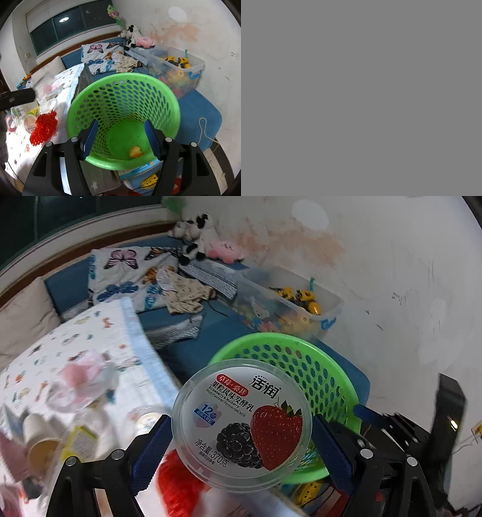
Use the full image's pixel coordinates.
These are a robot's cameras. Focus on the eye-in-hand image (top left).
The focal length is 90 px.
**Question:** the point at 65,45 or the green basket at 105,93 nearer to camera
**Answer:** The green basket at 105,93

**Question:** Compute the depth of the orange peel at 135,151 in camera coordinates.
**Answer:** 12.0 in

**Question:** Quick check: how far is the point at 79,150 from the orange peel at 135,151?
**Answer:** 12.0 in

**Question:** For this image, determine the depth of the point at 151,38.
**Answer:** 35.5 in

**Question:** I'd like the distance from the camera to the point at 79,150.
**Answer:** 2.5 in

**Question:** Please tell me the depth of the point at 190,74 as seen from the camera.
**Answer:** 15.6 in

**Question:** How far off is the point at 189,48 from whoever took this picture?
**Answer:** 19.8 in

